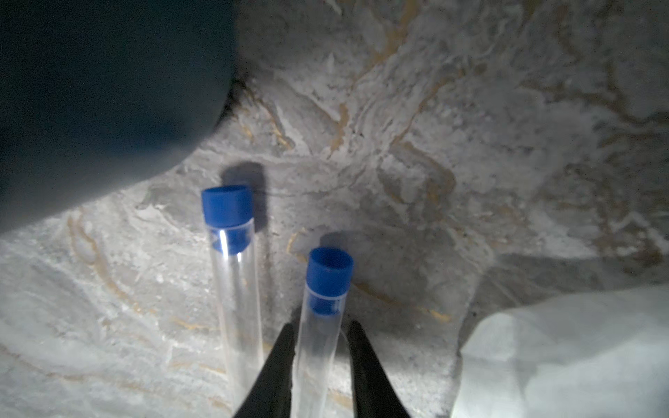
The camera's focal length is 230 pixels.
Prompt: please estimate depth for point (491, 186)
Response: 7.8 cm

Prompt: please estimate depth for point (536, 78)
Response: 6.9 cm

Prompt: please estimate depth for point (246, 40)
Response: 7.1 cm

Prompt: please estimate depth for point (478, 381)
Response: 9.9 cm

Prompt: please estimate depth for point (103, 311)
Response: 10.3 cm

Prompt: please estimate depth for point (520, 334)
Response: 9.1 cm

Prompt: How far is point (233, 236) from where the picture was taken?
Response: 7.8 cm

